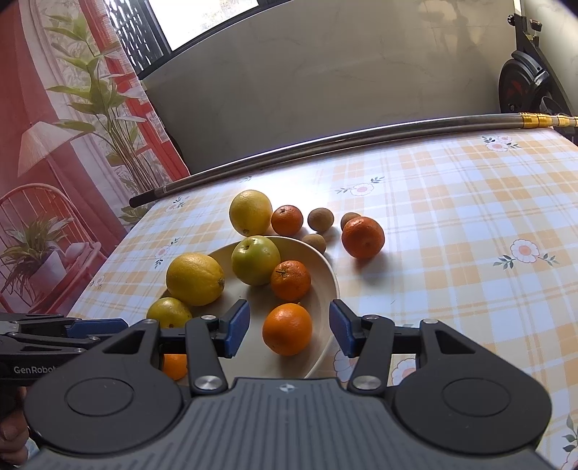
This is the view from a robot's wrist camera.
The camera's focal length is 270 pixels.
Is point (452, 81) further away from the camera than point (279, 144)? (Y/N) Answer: N
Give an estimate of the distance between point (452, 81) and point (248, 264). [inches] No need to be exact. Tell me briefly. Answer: Somewhere around 57 inches.
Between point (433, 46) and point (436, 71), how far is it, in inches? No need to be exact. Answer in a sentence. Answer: The distance is about 5 inches.
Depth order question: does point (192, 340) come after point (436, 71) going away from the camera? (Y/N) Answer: N
